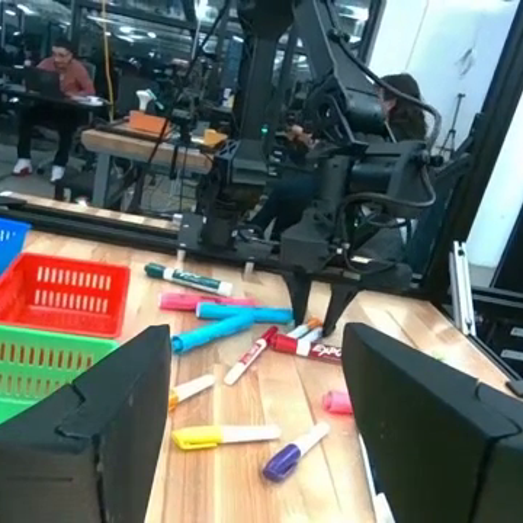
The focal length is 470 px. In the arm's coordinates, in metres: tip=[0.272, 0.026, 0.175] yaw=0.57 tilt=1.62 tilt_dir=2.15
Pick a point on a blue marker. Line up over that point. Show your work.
Blue marker: pixel (236, 324)
Spot straight below the gripper: below the picture
Error right in the picture ≈ 0.031 m
Error up in the picture ≈ 0.383 m
Picture right, in the arm's axes = (cos(yaw), sin(yaw)) = (cos(0.57), sin(0.57)) = (0.842, 0.540)
Picture up, in the arm's axes = (-sin(yaw), cos(yaw)) = (-0.540, 0.842)
Move = error right * picture right + error up * picture up = 0.031 * (0.842, 0.540) + 0.383 * (-0.540, 0.842) = (-0.181, 0.339) m
New position = tip + move = (0.272, 0.026) + (-0.181, 0.339) = (0.091, 0.365) m
Length of the move = sqrt((-0.181)^2 + 0.339^2) = 0.384 m
Lined up before moving (within 0.02 m)? 0.384 >= 0.02, so no
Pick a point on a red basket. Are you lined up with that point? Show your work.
Red basket: pixel (61, 295)
Spot straight below the gripper: below the picture
Error right in the picture ≈ -0.159 m
Error up in the picture ≈ 0.369 m
Picture right, in the arm's axes = (cos(yaw), sin(yaw)) = (cos(0.57), sin(0.57)) = (0.842, 0.540)
Picture up, in the arm's axes = (-sin(yaw), cos(yaw)) = (-0.540, 0.842)
Move = error right * picture right + error up * picture up = -0.159 * (0.842, 0.540) + 0.369 * (-0.540, 0.842) = (-0.333, 0.225) m
New position = tip + move = (0.272, 0.026) + (-0.333, 0.225) = (-0.061, 0.251) m
Length of the move = sqrt((-0.333)^2 + 0.225^2) = 0.402 m
Lined up (within 0.02 m)? 0.402 >= 0.02, so no
